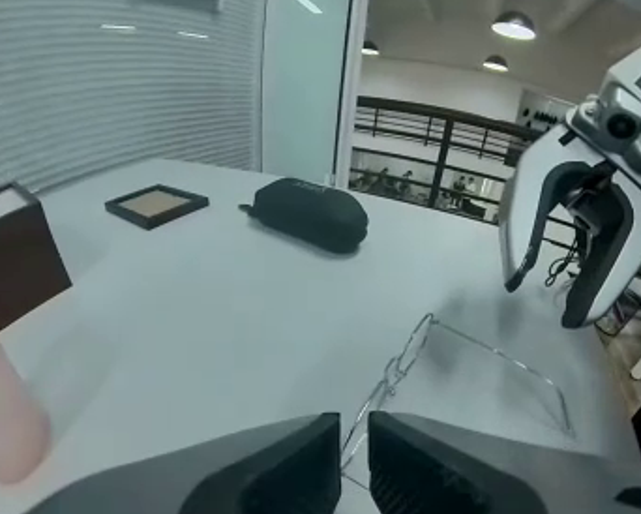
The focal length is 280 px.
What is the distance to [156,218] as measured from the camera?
0.38 metres

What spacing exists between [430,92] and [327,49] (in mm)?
3382

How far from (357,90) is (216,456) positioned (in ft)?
7.42

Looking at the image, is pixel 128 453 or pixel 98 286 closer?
pixel 128 453

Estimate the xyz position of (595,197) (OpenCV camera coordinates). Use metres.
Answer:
(0.190, -0.046, 0.144)

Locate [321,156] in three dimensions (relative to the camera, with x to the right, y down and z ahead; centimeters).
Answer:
(0.0, -70.9, 195.1)

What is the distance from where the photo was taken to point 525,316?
24.7 cm

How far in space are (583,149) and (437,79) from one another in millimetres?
5090

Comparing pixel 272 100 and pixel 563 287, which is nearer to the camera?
pixel 563 287

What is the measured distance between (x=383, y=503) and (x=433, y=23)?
5213mm

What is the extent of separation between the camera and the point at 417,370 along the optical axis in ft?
0.64

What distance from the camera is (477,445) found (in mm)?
67

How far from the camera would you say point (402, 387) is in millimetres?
182

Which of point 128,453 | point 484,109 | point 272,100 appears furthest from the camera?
point 484,109

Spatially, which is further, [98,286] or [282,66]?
[282,66]

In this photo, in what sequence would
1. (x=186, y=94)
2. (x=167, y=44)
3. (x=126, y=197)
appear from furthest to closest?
(x=186, y=94)
(x=167, y=44)
(x=126, y=197)

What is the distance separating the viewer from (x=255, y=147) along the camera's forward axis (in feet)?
3.96

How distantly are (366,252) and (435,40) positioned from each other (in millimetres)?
4948

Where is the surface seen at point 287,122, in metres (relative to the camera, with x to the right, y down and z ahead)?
(-0.184, -0.723, 1.465)

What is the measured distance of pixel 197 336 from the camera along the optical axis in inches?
8.61

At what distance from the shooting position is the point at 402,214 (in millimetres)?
466

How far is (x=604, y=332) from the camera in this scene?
217mm

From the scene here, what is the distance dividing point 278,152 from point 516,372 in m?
1.50
